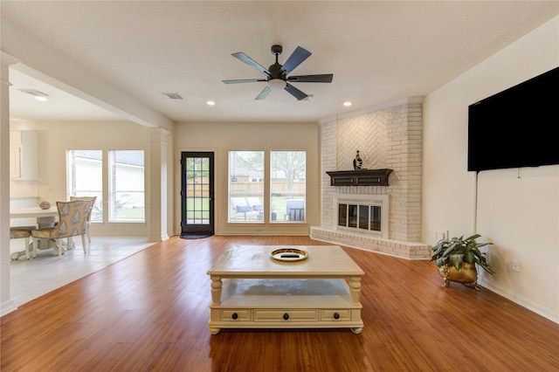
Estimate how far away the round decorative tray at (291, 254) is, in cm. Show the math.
Edge pixels: (271, 254), (307, 254)
Real span ≈ 38.2 cm
Span in pixels = 307 − 271 = 36 px
Focal length ≈ 240 px
Distance = focal length × real span / span in pixels = 240 × 38.2 / 36 = 254.7 cm
